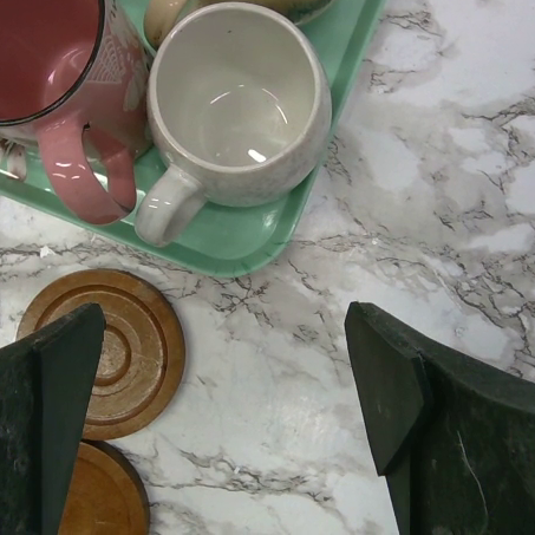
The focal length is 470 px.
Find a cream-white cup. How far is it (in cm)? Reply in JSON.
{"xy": [241, 106], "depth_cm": 28.6}
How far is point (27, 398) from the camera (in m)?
0.095
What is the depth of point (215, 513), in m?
0.301
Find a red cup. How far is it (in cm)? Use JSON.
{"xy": [28, 53], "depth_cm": 25.9}
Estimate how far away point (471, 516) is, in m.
0.075
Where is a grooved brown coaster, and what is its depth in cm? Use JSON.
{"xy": [142, 363], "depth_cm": 29.5}
